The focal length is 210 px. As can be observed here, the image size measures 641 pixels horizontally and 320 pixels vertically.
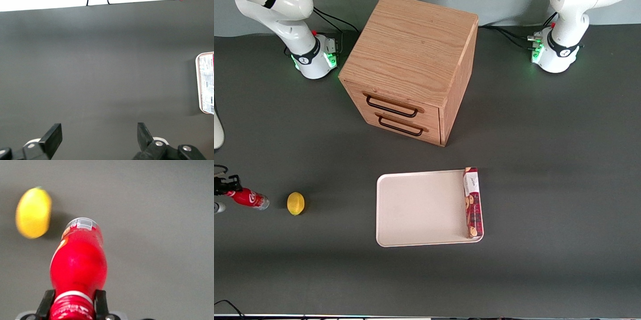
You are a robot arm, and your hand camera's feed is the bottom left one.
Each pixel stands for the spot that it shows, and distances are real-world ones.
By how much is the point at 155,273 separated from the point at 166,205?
133 millimetres

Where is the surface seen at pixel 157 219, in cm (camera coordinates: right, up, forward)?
(9.1, 3.9, 39.4)

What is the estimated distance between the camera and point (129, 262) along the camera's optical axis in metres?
0.41

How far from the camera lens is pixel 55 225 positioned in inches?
14.68

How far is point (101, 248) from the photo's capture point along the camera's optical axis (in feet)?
0.61

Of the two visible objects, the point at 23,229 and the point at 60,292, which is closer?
the point at 60,292

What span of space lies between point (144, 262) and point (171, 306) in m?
0.12

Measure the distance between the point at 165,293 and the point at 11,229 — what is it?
32.4 centimetres

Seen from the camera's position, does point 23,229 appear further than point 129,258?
No

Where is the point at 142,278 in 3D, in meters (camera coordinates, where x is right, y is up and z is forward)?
(0.068, -0.076, 0.427)

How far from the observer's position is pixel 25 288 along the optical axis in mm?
402

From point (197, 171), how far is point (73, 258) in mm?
316

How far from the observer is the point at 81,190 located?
36.1cm

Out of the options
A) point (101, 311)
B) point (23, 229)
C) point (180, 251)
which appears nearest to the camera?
point (101, 311)

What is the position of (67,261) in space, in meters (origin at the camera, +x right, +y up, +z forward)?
(-0.030, -0.016, 0.158)

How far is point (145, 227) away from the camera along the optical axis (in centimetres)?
39.6

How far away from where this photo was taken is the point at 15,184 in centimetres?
34.2

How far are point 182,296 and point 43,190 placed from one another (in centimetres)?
34.4

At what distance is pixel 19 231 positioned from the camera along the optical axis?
36.7 centimetres

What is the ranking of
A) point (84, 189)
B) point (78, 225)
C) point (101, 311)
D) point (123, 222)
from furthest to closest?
point (123, 222) → point (84, 189) → point (78, 225) → point (101, 311)

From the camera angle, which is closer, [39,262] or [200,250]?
[39,262]

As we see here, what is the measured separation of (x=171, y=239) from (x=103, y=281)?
0.896ft

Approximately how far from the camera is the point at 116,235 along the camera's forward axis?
393mm
